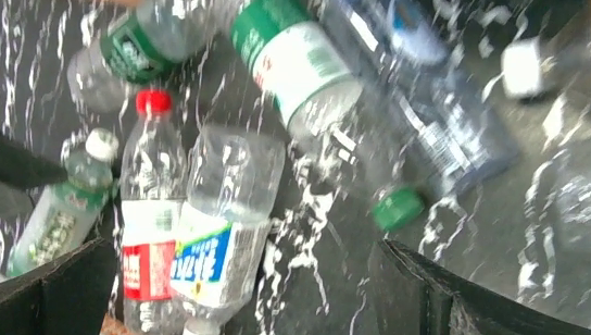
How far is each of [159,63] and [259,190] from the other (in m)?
0.164

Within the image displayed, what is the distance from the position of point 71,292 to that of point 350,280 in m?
0.284

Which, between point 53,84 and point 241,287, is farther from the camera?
point 53,84

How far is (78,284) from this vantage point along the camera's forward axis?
0.115m

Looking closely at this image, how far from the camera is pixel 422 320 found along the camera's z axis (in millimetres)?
103

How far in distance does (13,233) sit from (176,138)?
36.6 centimetres

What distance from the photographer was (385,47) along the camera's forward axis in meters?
0.340

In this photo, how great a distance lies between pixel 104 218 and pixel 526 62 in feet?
1.463

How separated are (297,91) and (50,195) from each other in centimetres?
30.9

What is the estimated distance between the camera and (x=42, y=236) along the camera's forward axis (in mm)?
488

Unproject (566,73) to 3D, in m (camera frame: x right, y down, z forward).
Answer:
(0.149, -0.051, 0.270)

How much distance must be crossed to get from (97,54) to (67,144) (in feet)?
0.554

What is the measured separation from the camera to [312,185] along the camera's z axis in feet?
1.279

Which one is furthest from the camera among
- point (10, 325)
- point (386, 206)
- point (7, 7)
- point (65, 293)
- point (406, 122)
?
point (7, 7)

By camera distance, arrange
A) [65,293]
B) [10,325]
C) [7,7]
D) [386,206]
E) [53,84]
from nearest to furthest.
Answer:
1. [10,325]
2. [65,293]
3. [386,206]
4. [53,84]
5. [7,7]

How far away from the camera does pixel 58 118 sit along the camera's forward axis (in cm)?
57.7

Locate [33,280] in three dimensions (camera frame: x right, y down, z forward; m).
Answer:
(-0.058, 0.025, 0.099)

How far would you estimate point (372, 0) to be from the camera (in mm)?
334

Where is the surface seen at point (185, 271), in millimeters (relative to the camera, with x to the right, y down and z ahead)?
(-90, 84, 373)

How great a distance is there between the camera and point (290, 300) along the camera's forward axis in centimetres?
39.7

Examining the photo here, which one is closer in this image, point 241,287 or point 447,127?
point 447,127

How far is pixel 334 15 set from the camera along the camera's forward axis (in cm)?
36.2

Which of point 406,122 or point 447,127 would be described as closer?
point 447,127
